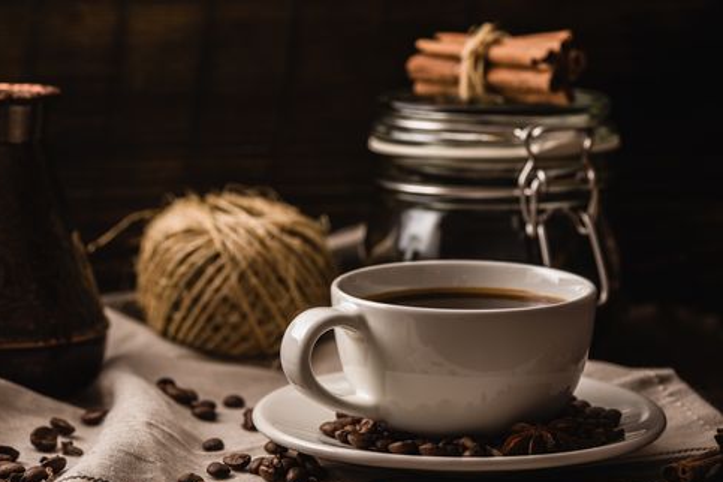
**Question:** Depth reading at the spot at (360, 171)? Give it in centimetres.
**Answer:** 112.1 cm

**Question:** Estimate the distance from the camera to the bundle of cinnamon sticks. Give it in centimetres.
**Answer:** 94.4 cm

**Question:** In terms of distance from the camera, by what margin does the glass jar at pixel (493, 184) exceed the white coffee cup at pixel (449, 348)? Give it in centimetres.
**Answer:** 18.9 cm

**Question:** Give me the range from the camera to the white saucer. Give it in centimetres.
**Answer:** 77.1 cm

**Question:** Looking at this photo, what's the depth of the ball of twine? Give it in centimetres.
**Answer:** 93.9 cm

